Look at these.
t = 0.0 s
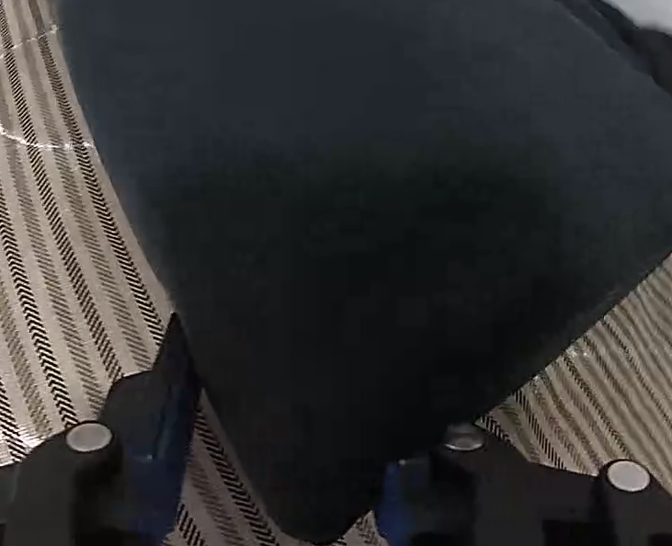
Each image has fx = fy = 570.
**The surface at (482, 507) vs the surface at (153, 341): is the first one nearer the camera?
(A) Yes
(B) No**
(A)

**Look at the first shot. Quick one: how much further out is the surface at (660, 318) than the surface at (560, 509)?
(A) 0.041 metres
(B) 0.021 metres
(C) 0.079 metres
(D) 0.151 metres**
(D)

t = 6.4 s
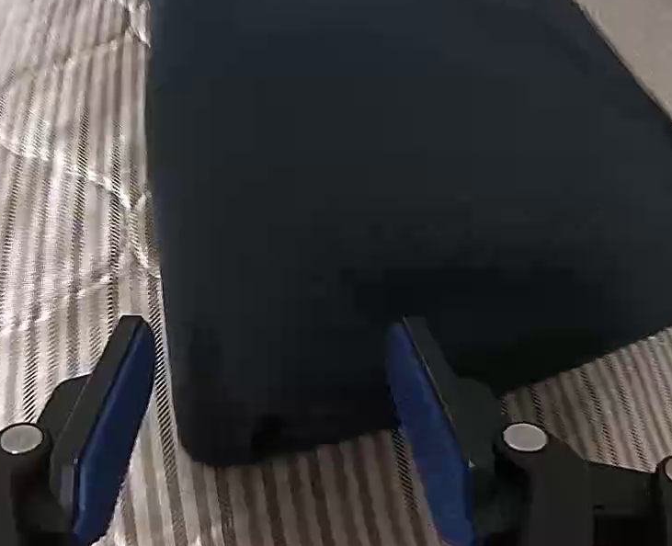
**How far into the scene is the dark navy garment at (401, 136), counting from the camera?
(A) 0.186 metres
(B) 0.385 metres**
(A)

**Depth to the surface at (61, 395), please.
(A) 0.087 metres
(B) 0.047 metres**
(A)

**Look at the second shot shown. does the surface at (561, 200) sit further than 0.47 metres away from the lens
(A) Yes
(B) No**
(B)

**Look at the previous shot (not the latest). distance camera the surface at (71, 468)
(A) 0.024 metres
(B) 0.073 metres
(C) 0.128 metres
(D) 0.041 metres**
(B)

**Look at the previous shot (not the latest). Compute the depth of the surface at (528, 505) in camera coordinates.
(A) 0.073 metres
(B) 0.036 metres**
(A)

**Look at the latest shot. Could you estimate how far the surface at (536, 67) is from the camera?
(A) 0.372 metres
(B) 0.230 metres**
(B)

